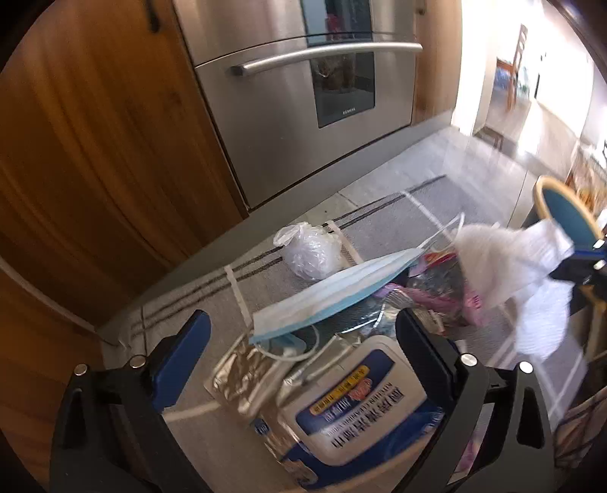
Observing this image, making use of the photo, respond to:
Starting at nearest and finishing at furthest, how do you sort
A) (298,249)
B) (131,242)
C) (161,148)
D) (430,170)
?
(298,249) → (161,148) → (131,242) → (430,170)

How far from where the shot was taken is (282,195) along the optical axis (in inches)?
20.29

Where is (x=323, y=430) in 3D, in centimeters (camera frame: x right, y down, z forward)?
(1.5, 12.4, 12.3)

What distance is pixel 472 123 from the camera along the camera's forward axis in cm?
72.9

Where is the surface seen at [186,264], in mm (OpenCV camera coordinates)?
(-243, 32, 456)

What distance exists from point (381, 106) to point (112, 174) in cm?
60.9

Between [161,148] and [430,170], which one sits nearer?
[161,148]

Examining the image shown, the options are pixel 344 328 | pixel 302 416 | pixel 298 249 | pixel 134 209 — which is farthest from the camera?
pixel 134 209

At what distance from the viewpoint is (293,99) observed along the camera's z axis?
36.3 cm

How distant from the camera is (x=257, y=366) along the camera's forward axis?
0.178 meters

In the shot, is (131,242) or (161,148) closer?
(161,148)

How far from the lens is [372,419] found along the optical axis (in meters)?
0.118

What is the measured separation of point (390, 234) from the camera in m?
0.257

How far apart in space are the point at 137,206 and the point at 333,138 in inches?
16.86

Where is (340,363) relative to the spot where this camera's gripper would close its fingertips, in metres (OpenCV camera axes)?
(0.028, 0.045, 0.017)

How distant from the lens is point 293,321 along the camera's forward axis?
0.185 m

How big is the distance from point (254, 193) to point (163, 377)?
16.86 inches

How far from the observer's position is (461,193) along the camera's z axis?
275 millimetres

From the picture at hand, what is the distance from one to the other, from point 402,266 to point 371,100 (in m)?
0.486

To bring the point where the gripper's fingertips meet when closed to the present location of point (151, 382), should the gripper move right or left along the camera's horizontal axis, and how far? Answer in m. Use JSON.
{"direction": "left", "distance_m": 0.050}

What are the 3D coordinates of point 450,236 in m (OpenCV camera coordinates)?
(0.181, -0.016, 0.242)

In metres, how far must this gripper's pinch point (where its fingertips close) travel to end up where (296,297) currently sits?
0.077

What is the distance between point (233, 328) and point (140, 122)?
0.301 metres

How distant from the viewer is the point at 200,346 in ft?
0.310

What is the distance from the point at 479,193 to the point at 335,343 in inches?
28.33

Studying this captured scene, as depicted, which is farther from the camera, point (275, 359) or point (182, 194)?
point (182, 194)

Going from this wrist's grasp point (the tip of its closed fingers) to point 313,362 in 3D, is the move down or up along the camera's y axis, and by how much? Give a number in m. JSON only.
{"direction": "down", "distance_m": 0.051}
